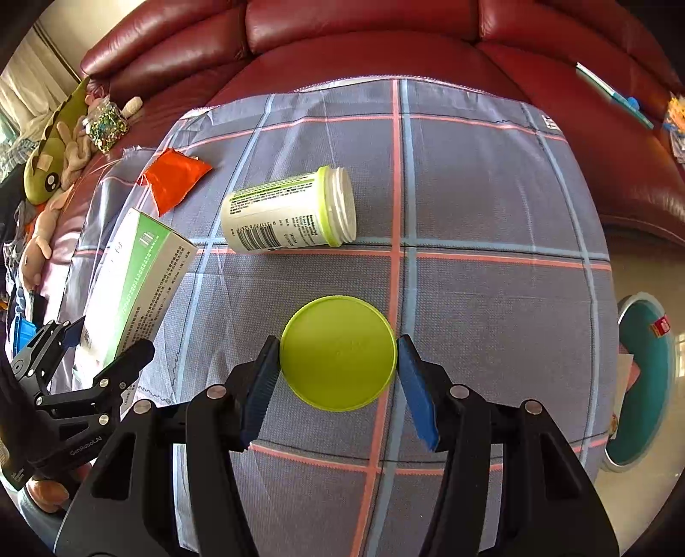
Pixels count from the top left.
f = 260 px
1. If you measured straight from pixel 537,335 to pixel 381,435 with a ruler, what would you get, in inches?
About 5.0 inches.
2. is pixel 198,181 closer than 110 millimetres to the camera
no
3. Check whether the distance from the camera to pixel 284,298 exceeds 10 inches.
no
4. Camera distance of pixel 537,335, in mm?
Close to 144 millimetres.
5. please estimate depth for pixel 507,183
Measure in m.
Somewhere near 0.187 metres.
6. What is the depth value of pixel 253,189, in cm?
The depth is 17.0 centimetres.
